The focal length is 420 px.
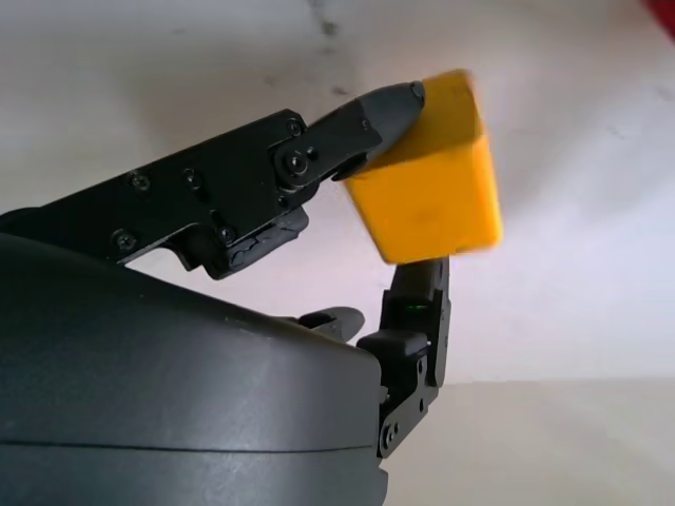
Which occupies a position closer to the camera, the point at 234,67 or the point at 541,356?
the point at 234,67

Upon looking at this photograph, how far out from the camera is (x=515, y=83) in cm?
18.5

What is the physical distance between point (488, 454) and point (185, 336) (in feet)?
1.89

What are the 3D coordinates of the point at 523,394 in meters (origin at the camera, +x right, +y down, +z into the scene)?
(0.244, 0.194, 0.567)

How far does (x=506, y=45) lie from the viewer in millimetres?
170

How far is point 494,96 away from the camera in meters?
0.19

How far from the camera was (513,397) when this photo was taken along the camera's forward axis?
56.6cm

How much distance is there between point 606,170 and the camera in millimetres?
229

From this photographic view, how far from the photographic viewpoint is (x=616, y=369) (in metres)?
0.53

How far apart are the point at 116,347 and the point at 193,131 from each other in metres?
0.18

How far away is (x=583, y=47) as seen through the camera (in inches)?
6.67

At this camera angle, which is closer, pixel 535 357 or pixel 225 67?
pixel 225 67

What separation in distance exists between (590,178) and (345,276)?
183 mm

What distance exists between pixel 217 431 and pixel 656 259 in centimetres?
34.4

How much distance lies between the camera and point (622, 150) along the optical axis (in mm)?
215

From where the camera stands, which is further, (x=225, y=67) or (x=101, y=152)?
(x=101, y=152)

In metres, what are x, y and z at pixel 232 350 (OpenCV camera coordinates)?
(-0.018, 0.015, 0.066)

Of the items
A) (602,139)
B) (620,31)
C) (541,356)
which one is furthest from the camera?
(541,356)

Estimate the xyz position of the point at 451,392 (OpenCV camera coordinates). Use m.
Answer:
(0.146, 0.192, 0.573)

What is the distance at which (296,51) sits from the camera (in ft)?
0.57

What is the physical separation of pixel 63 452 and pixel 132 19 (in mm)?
172

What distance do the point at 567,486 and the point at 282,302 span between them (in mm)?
443

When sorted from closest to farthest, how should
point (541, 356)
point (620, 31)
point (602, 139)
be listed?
point (620, 31) < point (602, 139) < point (541, 356)
